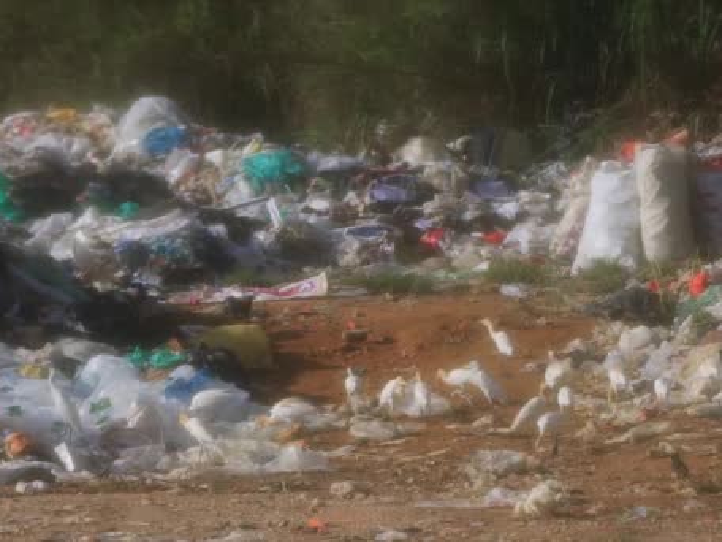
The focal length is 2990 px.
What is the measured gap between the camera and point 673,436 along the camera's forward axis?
32.2ft

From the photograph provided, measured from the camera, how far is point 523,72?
969 inches

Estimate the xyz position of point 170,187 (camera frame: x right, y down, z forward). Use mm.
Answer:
(-1358, -592, 21232)

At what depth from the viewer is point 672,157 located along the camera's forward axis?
52.6 feet

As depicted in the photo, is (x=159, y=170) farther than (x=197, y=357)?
Yes

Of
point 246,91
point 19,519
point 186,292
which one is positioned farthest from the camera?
point 246,91

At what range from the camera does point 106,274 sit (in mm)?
17168

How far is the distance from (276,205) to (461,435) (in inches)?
362

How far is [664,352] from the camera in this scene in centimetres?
1229

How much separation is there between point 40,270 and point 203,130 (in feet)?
26.2

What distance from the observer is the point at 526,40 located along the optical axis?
24.5 m

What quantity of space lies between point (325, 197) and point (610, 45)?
4.50 meters

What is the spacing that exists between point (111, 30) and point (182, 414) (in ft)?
56.1

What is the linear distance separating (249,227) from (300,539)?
12212 mm

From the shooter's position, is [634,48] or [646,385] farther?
[634,48]

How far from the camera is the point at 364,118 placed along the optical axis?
81.1 ft

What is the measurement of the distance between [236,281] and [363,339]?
355 cm

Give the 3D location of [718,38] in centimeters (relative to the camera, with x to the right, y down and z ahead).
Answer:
(279, -181, 2339)

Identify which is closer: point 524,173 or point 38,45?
point 524,173

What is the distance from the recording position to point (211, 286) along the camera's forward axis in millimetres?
17583

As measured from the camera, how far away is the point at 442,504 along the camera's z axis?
8.20 metres

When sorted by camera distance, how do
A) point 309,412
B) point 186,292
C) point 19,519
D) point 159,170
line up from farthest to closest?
point 159,170
point 186,292
point 309,412
point 19,519

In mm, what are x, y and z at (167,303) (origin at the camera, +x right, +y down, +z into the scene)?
(-1058, 177, 16283)
